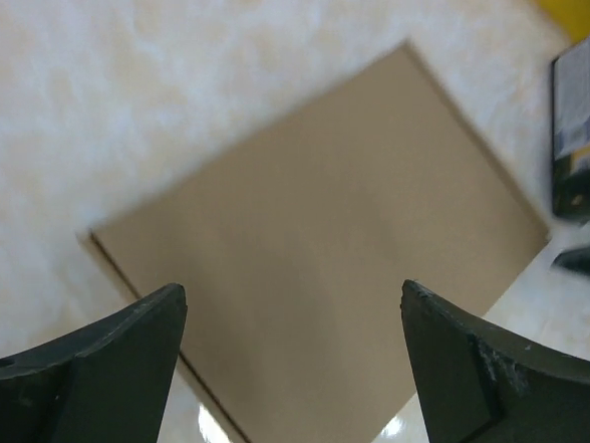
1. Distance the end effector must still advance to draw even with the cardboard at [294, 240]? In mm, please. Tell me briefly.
About 68 millimeters.
